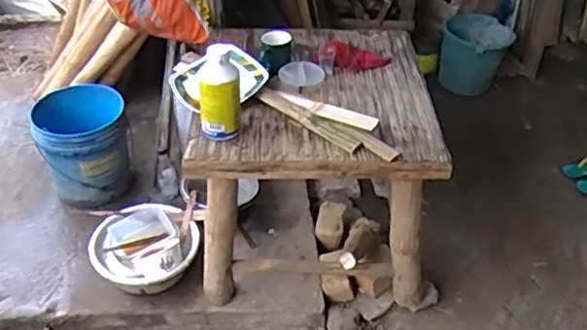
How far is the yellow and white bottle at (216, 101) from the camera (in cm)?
138.6
